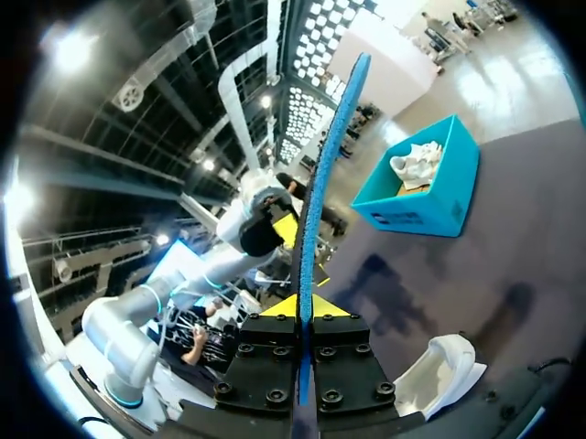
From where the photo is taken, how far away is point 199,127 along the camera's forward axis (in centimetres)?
465.9

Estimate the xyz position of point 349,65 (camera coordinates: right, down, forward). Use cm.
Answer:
(123.9, -456.1, 401.0)

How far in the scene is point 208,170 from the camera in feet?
20.508

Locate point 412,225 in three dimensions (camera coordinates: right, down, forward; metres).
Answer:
(0.276, 0.002, 0.447)

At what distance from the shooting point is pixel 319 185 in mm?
82

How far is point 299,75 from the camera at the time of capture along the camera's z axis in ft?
18.642

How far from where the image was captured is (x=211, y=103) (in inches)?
170.88

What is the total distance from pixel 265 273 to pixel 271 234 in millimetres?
2571

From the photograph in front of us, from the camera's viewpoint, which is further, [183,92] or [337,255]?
[183,92]

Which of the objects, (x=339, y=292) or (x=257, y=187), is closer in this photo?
(x=257, y=187)

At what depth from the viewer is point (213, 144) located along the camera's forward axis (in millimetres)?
5684

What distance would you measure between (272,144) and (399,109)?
4.898 m

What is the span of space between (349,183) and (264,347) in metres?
4.743

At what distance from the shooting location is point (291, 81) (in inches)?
235.82

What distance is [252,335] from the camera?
7.0 centimetres

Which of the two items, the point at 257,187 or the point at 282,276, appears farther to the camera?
the point at 282,276

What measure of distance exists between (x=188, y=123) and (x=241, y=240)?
5793 mm

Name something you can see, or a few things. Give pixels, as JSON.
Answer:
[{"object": "insole", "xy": [316, 184]}]
